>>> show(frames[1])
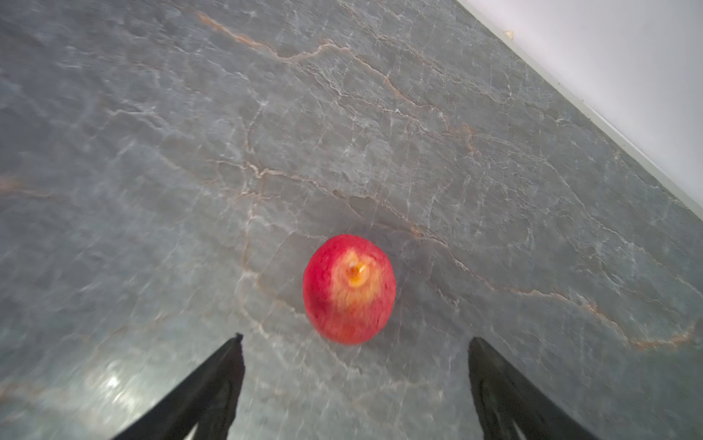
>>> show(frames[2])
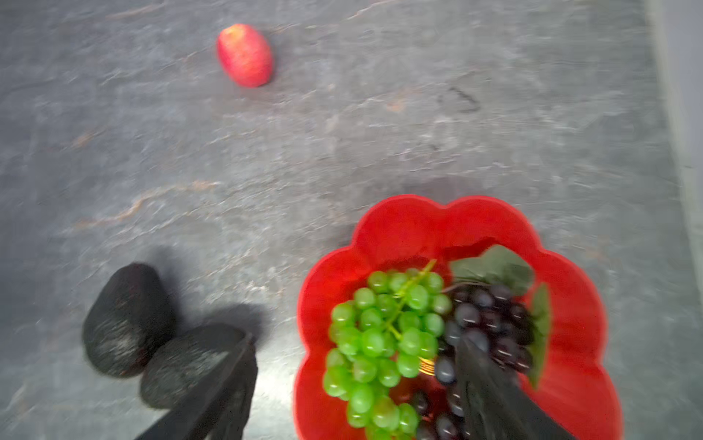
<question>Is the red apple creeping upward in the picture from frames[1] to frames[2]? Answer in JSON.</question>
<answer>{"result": "yes"}</answer>
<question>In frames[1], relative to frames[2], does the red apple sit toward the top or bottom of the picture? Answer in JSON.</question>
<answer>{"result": "bottom"}</answer>
